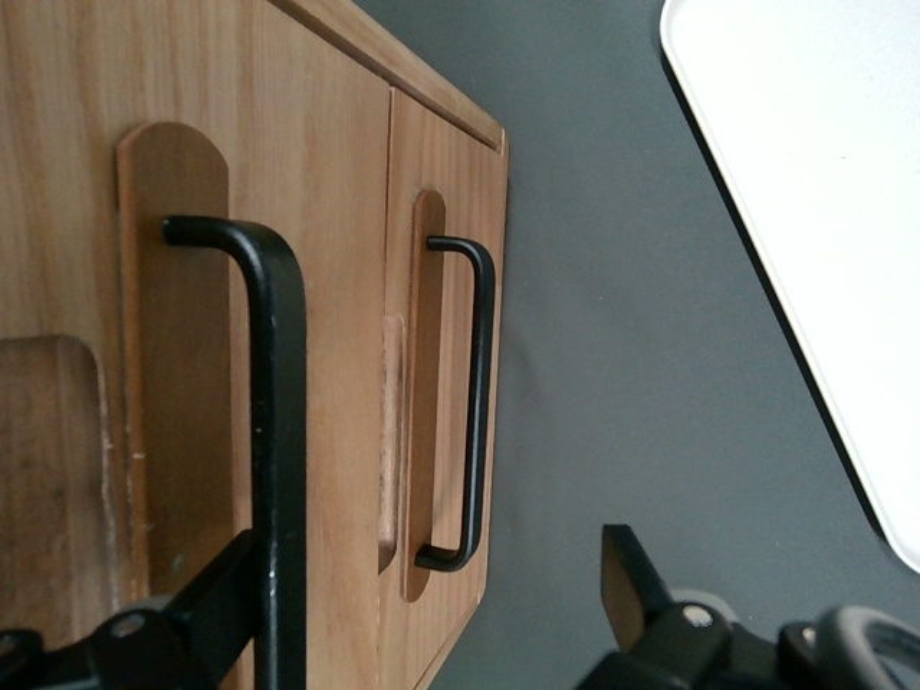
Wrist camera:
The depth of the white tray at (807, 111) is 31.9 cm.
